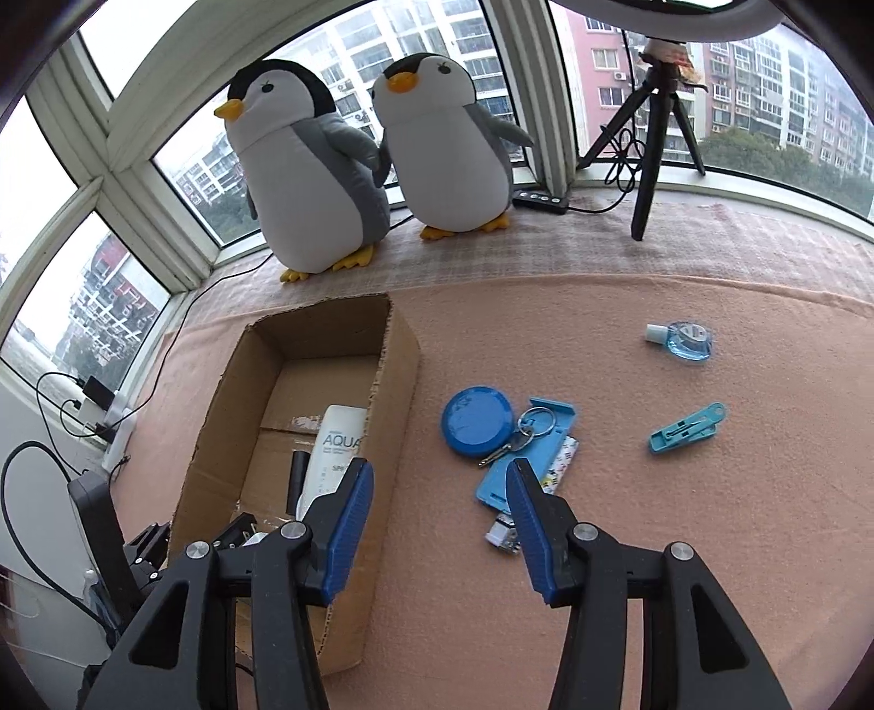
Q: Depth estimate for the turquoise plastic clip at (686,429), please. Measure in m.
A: 0.169 m
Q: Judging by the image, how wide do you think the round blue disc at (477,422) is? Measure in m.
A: 0.051 m
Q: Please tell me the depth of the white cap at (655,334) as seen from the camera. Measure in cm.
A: 21.7 cm
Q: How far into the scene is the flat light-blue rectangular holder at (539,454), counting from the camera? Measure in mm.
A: 198 mm
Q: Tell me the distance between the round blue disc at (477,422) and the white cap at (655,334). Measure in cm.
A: 15.3 cm
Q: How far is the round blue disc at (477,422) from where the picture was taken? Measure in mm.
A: 223 mm
